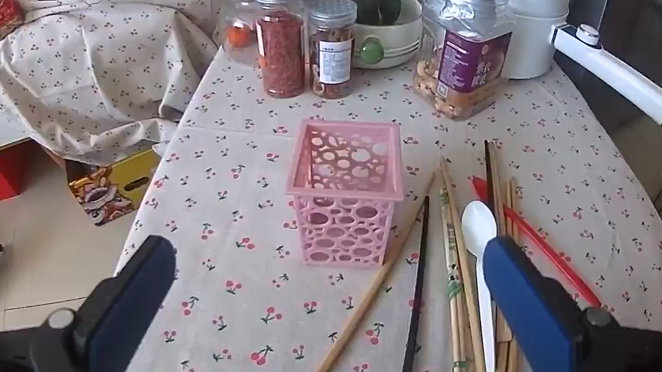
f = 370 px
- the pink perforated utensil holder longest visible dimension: 11 cm
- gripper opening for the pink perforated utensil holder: 7 cm
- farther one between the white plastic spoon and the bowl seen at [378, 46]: the bowl
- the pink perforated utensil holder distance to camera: 25 cm
